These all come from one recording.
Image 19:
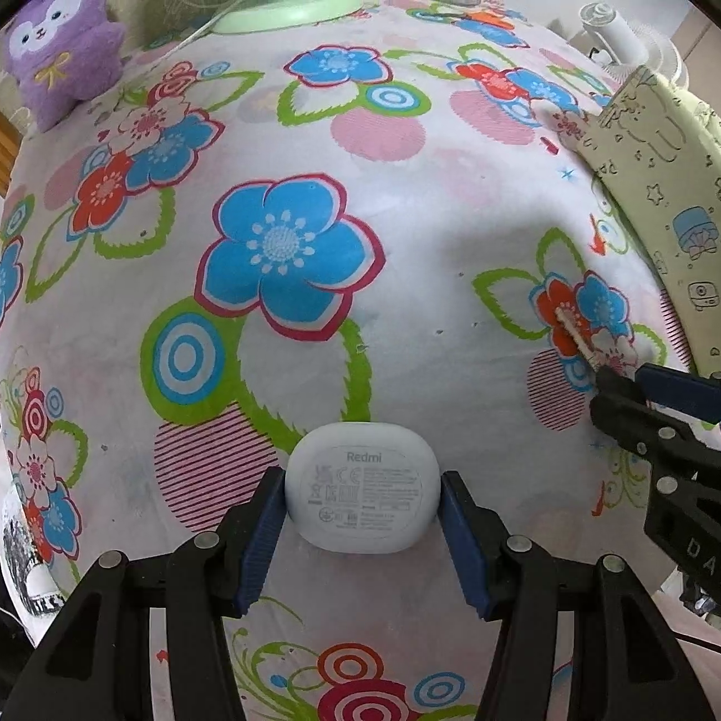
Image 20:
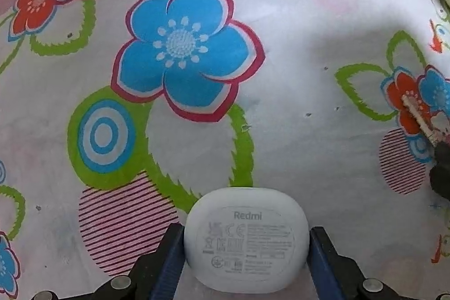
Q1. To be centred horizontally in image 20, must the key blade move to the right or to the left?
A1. left

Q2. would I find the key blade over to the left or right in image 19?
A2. right

